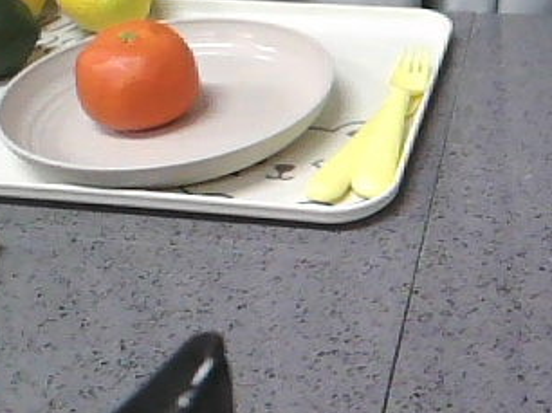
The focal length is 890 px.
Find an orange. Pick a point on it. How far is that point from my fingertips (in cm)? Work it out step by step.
Where the fingertips would meet: pixel (426, 390), depth ≈ 11.7 cm
Orange: pixel (139, 82), depth ≈ 50.4 cm
Forward = object depth − fingertip depth = 50.4 − 11.7 = 38.7 cm
Right of the fingertips ≈ -15.2 cm
Down from the fingertips ≈ -6.9 cm
Straight-line distance = √(forward² + right² + down²) = √(38.7² + (-15.2)² + (-6.9)²) = 42.1 cm
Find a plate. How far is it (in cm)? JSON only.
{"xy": [267, 76], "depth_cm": 60.3}
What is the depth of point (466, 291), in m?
0.407
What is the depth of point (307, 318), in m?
0.395
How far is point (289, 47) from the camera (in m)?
0.608
